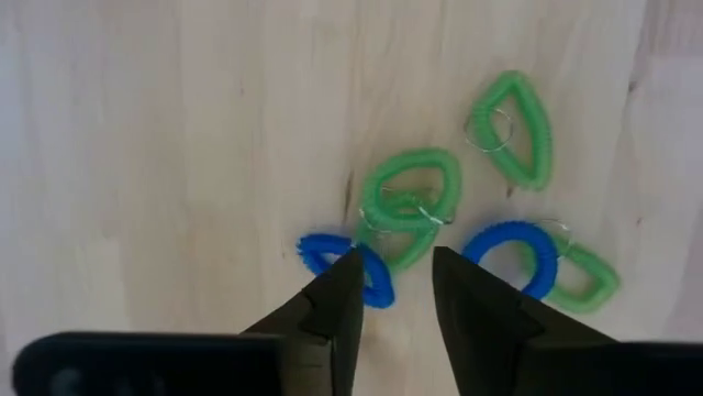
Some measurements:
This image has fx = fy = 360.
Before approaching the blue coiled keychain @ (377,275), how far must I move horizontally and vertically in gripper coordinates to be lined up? right: 0.002 meters and down: 0.047 meters
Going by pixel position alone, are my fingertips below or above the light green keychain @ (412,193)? below
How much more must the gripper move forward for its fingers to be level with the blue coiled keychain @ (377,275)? 0.069 meters
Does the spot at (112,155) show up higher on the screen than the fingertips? yes
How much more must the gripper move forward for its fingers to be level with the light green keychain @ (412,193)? 0.085 meters
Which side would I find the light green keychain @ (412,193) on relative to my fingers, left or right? right
